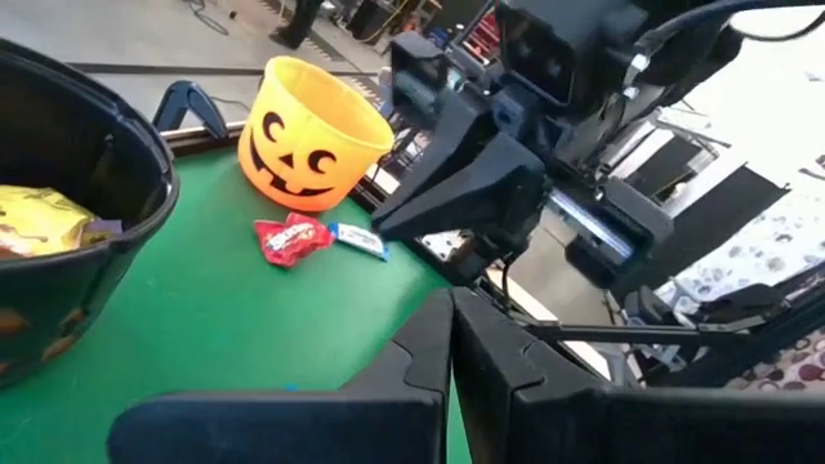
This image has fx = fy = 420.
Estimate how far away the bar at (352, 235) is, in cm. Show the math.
Actual size ≈ 9.4 cm
Opposite edges: (328, 225), (388, 250)
Size in pixels = √((388 - 328)² + (250 - 225)²) = 65 px
Depth = focal length × actual size / size in pixels = 420 × 9.4 / 65 = 60.7 cm
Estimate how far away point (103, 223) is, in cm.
26.7
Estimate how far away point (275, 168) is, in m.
0.48
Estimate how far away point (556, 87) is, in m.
0.20
